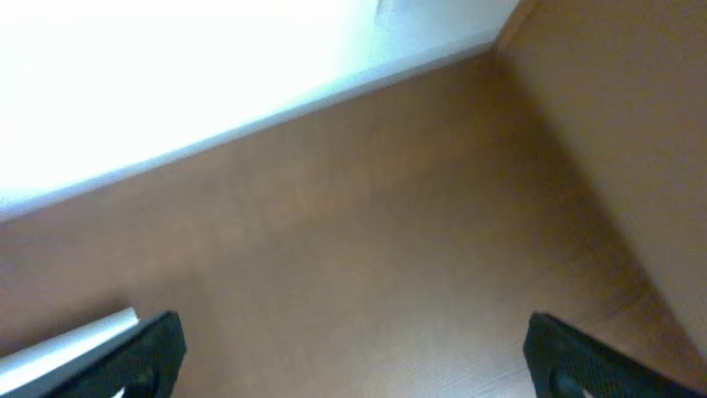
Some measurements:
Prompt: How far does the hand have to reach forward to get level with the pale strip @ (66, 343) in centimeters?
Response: 17.7 centimeters

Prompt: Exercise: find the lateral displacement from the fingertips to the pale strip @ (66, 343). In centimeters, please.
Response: Left 27.2 centimeters

